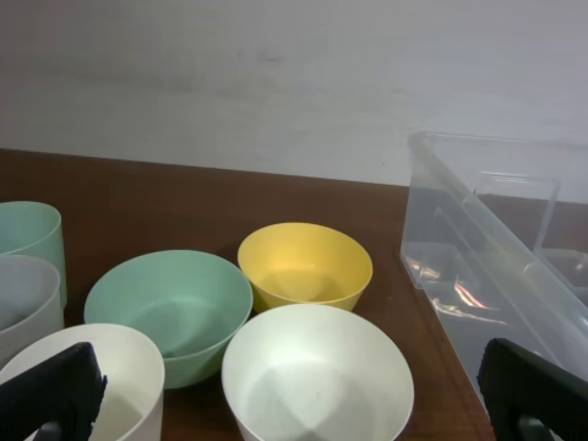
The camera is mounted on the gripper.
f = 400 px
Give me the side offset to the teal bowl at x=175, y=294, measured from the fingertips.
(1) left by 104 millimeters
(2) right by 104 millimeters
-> (1)
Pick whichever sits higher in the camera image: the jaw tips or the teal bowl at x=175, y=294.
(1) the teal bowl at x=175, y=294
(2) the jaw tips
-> (1)
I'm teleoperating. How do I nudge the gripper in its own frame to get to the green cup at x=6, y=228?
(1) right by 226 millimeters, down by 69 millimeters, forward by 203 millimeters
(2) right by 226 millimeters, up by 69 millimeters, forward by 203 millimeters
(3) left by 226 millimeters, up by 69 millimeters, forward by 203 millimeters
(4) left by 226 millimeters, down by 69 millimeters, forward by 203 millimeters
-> (4)
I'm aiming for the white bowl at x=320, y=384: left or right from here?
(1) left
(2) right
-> (2)
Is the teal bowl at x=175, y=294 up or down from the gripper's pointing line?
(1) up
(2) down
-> (2)
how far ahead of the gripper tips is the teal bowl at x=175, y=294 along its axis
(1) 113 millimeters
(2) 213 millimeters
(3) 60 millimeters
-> (2)
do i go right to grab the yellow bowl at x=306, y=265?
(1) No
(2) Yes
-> (2)
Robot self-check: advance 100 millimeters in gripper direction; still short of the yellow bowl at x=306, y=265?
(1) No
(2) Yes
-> (2)
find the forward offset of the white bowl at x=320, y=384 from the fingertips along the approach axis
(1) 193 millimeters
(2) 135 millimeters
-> (2)
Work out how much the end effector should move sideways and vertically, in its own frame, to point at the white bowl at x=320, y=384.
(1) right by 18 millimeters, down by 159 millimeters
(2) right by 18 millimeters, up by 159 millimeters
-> (1)
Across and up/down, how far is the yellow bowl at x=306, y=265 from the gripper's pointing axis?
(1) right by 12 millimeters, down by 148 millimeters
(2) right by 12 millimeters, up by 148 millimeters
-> (1)
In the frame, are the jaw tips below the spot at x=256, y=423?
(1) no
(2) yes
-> (1)
